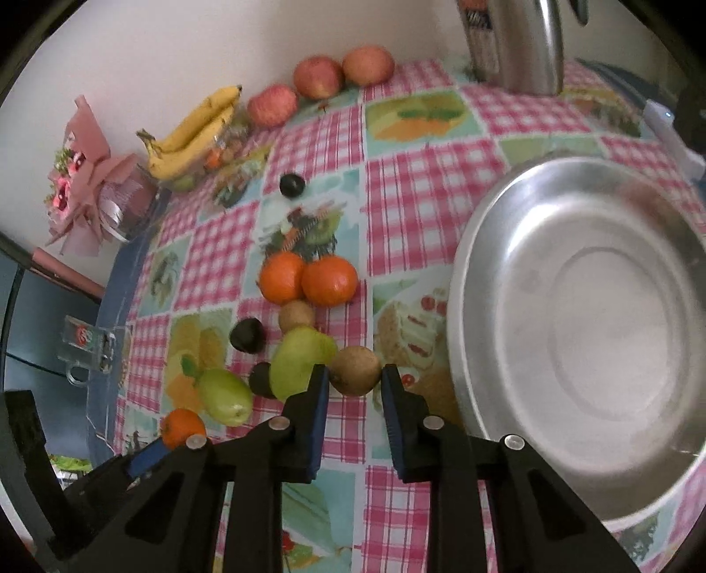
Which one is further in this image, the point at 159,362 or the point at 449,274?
the point at 159,362

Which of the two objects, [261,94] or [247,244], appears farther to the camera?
[261,94]

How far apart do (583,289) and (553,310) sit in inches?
1.12

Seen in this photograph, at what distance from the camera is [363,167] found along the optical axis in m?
0.231

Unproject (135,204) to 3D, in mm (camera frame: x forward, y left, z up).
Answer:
(425, 479, 218)

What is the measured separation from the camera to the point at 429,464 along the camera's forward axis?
62 millimetres

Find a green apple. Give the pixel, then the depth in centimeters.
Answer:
(298, 362), 14.8 centimeters

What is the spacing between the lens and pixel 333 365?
0.125 meters

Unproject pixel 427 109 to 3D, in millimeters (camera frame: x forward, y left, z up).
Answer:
(229, -82, 210)

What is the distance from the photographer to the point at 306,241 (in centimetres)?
22.5

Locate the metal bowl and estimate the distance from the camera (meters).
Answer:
(477, 247), 0.134 meters

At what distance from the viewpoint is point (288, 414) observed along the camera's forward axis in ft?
0.275

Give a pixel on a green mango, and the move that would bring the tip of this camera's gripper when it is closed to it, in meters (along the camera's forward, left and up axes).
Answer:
[224, 396], offset (0.035, 0.089, -0.028)

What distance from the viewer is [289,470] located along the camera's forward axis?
0.203 feet

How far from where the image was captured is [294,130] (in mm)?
310

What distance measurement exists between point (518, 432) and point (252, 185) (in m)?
0.351

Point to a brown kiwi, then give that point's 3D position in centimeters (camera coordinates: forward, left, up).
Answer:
(355, 370), at (11.9, -0.2, -3.0)

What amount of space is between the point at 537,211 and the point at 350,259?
141 mm

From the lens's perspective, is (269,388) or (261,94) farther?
(261,94)

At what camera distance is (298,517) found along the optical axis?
14.2 centimetres

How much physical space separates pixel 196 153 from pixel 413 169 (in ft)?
1.105
